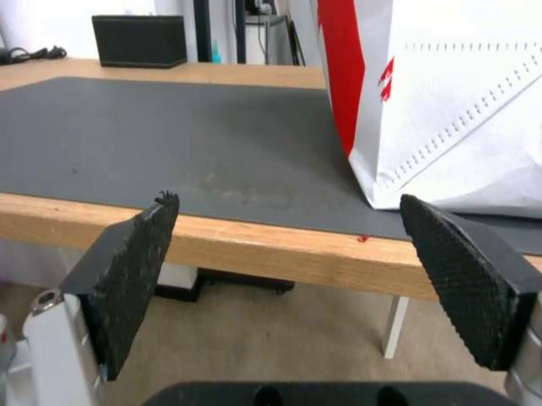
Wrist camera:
Query: I'd like the distance from the camera to the point at (513,150).
Result: Approximately 225 mm.
Query: I'd like the distance from the camera to the point at (489,237).
Result: Approximately 91 mm.
Query: I'd like the distance from the camera to the point at (269,192).
Result: Approximately 269 mm.
